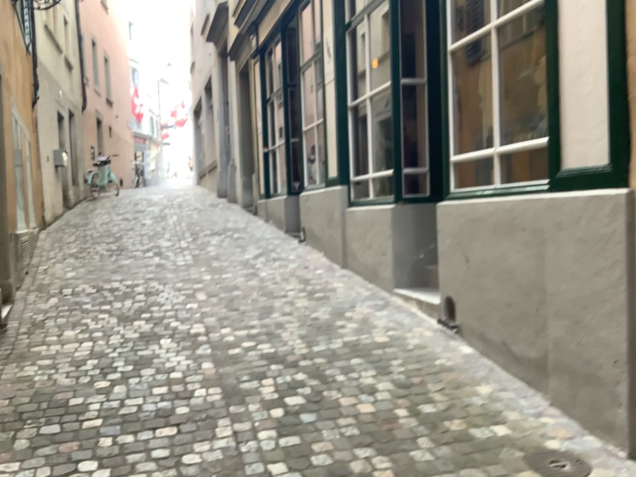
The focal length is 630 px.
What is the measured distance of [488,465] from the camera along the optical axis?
2643 mm

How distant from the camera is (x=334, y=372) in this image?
12.0ft

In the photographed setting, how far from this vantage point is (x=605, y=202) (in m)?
2.78

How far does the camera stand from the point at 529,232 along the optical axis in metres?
3.37

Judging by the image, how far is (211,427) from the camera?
300 cm

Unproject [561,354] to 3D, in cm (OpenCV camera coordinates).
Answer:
(120, 57, 312)

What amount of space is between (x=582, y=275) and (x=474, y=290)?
1062 mm

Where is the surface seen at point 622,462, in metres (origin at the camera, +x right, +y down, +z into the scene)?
(1.28, 0.94, 2.68)

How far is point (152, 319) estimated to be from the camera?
4756mm

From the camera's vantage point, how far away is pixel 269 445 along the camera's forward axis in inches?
111

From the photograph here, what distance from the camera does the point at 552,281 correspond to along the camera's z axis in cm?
318

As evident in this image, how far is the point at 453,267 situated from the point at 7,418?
2.82m

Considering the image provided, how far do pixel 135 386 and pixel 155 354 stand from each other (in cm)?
51

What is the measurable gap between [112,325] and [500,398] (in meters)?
2.78

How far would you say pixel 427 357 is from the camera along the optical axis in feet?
12.6

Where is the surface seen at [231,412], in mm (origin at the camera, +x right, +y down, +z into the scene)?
(-435, 881, 3156)
